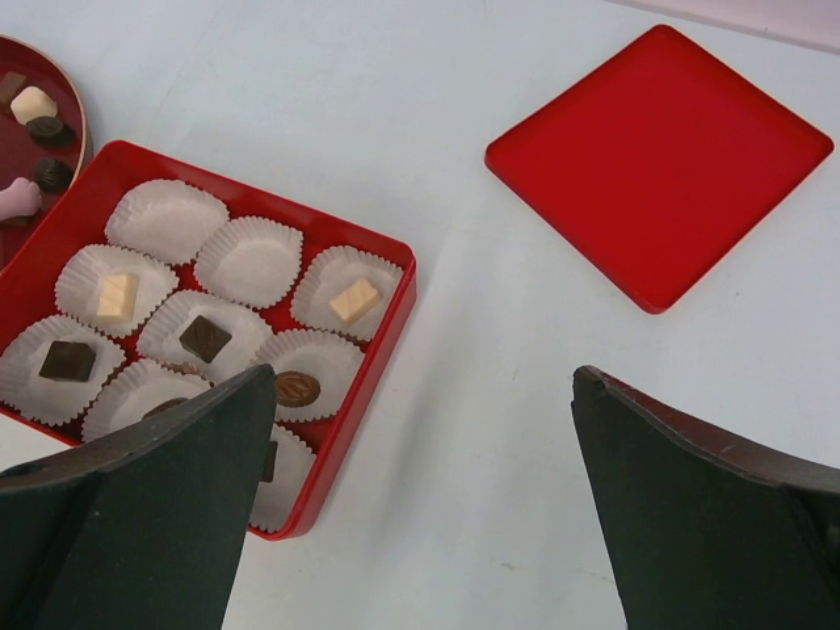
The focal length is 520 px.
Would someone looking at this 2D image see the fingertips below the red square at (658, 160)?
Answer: Yes
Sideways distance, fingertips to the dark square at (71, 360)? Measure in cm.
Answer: 24.5 cm left
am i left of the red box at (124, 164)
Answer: No
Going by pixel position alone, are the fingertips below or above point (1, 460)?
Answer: Above
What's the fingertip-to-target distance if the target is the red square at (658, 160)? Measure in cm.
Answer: 38.3 cm
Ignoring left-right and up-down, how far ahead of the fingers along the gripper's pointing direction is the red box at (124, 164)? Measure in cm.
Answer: 25.0 cm
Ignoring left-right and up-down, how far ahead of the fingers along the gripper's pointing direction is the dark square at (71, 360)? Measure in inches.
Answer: 4.7 in
